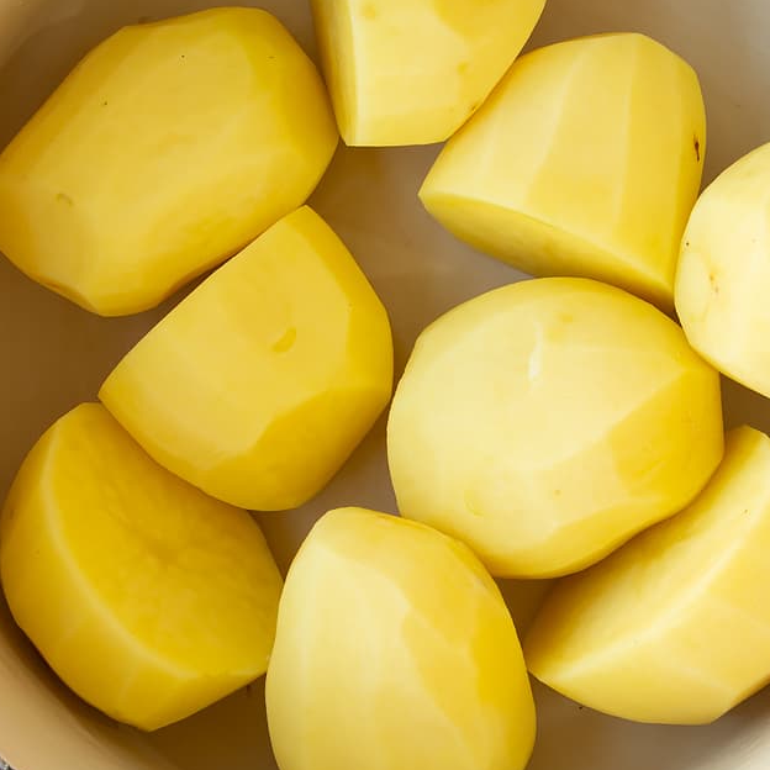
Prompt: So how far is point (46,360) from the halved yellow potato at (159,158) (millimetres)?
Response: 69

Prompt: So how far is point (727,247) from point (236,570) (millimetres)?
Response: 133

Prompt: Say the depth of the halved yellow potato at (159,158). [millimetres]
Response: 489

